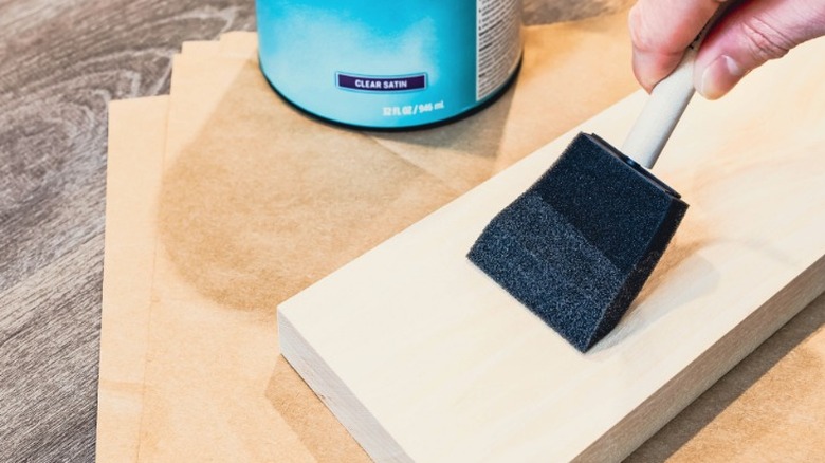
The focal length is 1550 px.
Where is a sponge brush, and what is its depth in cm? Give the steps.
Location: (582, 239)
Opposite edges: (523, 302), (645, 171)
Size in pixels = √((645 - 523)² + (302 - 171)²) = 179 px
Physical size ≈ 6.2 cm
Depth = focal length · physical size / size in pixels = 1550 · 6.2 / 179 = 53.7 cm
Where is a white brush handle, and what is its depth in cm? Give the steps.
Location: (661, 113)
Opposite edges: (636, 161), (697, 43)
Size in pixels = √((697 - 636)² + (161 - 43)²) = 133 px
Physical size ≈ 4.6 cm
Depth = focal length · physical size / size in pixels = 1550 · 4.6 / 133 = 53.6 cm
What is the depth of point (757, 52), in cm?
51.3
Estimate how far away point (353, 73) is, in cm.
61.5
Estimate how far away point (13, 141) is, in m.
0.65
